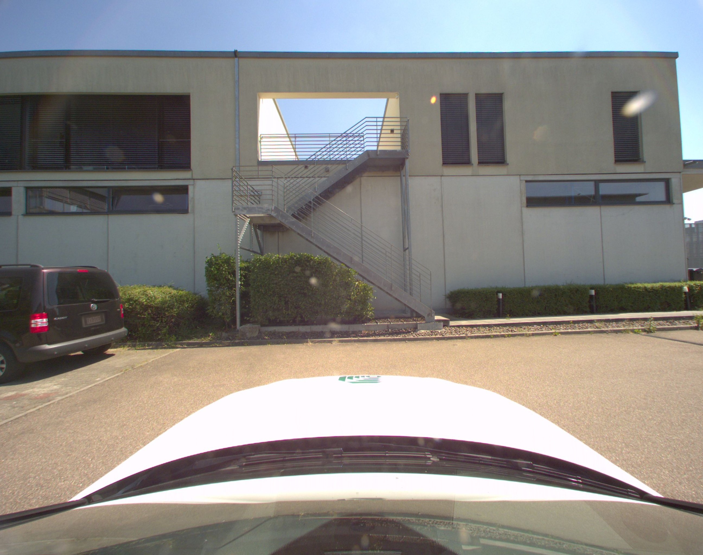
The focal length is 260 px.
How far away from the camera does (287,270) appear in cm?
675

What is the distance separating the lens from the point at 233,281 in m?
7.08

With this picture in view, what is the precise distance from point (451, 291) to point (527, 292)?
86.3 inches

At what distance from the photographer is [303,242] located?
9120mm

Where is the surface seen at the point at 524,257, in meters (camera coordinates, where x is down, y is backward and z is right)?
(-0.65, -9.35, 5.96)

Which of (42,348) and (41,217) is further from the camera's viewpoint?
(41,217)

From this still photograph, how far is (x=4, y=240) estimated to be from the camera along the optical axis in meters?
8.79

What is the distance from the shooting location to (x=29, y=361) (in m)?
4.16

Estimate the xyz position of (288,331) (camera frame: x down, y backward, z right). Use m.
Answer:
(1.41, -6.82, -1.76)

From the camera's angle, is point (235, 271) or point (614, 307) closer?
point (235, 271)

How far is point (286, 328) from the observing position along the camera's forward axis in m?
6.82

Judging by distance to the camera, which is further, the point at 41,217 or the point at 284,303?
the point at 41,217

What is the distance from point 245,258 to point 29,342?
532cm

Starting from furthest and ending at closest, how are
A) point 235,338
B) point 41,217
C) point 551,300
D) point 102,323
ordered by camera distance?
point 41,217, point 551,300, point 235,338, point 102,323

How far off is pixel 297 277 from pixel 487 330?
5050mm

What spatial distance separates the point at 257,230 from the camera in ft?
27.5

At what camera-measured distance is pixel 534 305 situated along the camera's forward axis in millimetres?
8093

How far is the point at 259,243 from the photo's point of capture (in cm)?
906

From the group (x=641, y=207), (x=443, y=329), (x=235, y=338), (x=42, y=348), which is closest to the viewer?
(x=42, y=348)

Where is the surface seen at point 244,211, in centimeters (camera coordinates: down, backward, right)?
(-165, -683, -290)

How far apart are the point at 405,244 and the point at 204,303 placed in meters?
6.62

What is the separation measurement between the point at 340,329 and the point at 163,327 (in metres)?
4.36

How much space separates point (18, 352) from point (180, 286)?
4913mm
